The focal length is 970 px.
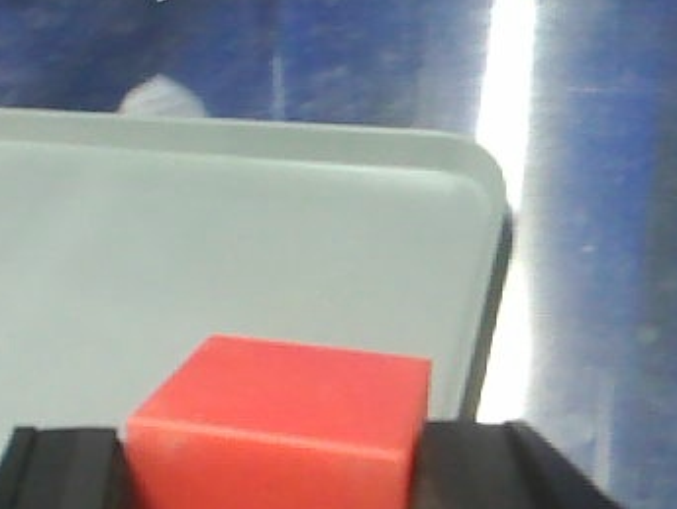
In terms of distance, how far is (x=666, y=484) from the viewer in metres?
0.295

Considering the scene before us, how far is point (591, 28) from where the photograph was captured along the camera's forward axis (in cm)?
44.1

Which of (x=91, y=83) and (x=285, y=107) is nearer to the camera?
(x=285, y=107)

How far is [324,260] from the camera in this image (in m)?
0.373

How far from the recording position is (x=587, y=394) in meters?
0.318

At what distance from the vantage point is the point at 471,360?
0.328 m

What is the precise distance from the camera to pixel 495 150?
1.312 feet

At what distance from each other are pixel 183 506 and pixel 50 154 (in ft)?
1.197

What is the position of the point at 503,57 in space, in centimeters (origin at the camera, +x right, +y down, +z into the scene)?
(7.3, -8.8, 43.9)

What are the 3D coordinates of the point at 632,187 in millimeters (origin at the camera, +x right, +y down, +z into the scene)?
(110, -25, 374)

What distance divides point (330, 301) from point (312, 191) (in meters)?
0.058

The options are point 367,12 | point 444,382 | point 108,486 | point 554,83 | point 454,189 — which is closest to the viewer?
point 108,486

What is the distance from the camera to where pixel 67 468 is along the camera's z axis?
0.334ft

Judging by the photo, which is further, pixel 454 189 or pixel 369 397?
pixel 454 189

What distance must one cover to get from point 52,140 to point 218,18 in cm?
11.5

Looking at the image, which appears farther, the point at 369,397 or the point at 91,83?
the point at 91,83

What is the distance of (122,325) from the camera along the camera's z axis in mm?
372

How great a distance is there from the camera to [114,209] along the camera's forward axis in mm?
414

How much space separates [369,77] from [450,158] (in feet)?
0.276

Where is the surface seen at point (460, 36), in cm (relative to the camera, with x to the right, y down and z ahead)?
(5.6, -10.1, 45.5)

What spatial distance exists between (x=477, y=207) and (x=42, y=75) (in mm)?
256

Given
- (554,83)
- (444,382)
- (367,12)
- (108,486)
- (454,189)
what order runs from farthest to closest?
(367,12) > (554,83) > (454,189) > (444,382) > (108,486)

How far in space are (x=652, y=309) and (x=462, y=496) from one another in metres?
0.252
